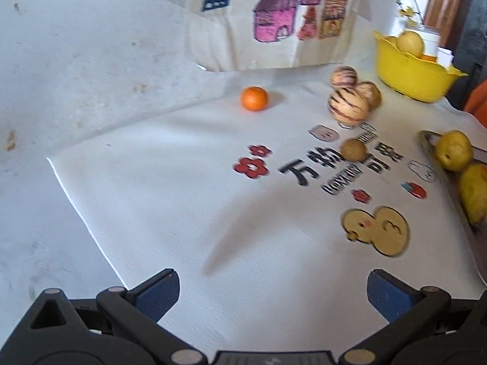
To fit around the small orange fruit located at (253, 97), the fingers should spread 0.03 m.
The small orange fruit located at (253, 97) appears at a camera distance of 0.34 m.
